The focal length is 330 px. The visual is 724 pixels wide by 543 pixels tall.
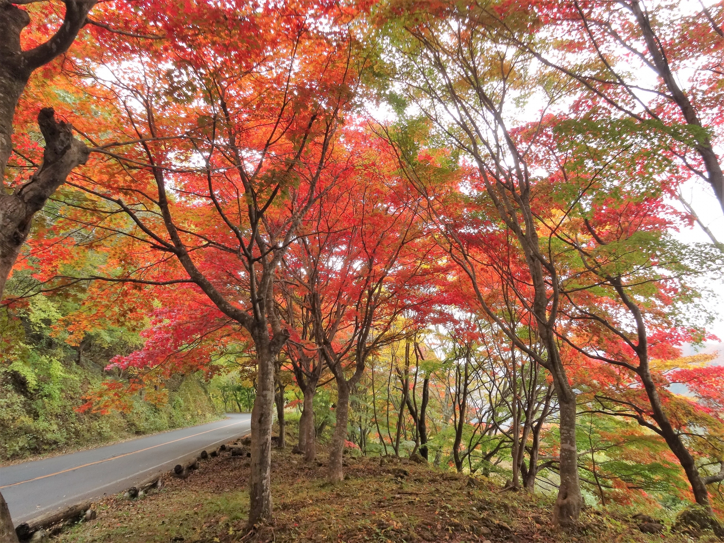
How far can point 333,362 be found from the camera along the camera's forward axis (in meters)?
8.20

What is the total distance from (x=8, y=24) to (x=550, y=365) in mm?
7420

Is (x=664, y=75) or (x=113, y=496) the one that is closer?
(x=664, y=75)

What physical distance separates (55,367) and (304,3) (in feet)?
55.6

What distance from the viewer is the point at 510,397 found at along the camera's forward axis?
47.3ft

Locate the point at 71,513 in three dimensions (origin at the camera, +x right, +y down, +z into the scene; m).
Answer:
(-5.57, 4.62, 6.36)

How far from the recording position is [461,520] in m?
5.04

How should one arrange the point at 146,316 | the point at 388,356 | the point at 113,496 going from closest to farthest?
1. the point at 113,496
2. the point at 146,316
3. the point at 388,356

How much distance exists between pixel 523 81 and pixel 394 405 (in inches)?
583

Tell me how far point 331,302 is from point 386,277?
1.67 m

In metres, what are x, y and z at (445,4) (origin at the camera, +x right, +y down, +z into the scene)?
(1.26, -4.02, 5.01)

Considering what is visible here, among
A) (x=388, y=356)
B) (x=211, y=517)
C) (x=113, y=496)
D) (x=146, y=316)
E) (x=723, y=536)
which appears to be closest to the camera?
(x=723, y=536)

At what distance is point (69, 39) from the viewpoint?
337 cm

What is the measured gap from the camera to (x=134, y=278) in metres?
7.80

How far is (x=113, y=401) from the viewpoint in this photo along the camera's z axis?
7.54 metres

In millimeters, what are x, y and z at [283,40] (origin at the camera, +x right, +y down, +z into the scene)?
(-1272, -3744, 5379)

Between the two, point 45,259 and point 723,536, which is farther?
point 45,259

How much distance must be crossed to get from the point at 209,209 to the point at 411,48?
5.41 metres

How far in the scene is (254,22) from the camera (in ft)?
16.5

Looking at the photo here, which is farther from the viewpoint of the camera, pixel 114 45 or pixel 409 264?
pixel 409 264

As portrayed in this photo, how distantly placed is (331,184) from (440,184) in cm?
267

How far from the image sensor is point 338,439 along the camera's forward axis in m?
8.12

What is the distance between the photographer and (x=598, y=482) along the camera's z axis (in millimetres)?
9625
